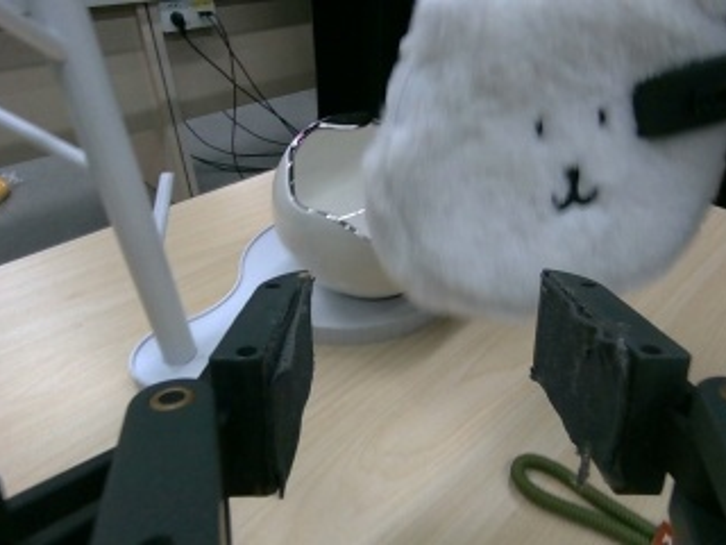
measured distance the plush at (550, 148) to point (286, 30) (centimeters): 182
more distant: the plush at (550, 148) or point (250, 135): point (250, 135)
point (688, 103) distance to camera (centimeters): 17
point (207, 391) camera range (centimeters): 7
